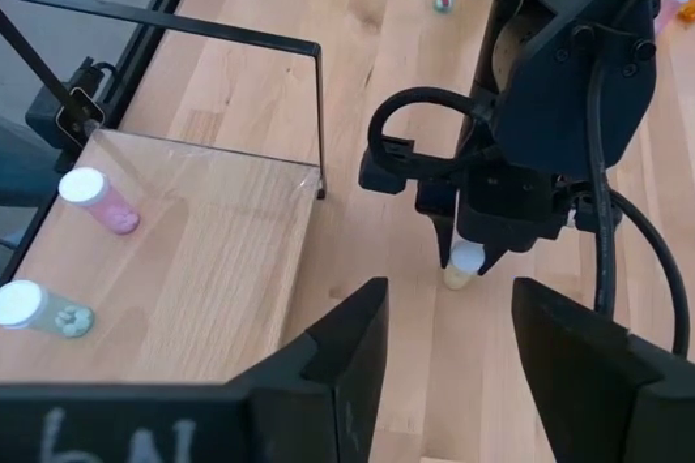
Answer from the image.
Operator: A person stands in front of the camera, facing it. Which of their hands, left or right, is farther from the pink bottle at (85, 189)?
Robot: left
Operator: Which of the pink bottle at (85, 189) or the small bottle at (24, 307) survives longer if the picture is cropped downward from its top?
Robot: the small bottle
